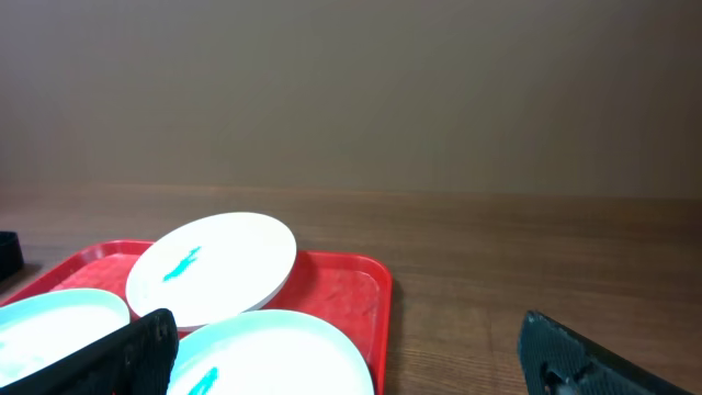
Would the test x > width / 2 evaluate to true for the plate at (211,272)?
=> No
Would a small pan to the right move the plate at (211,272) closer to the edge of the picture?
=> Yes
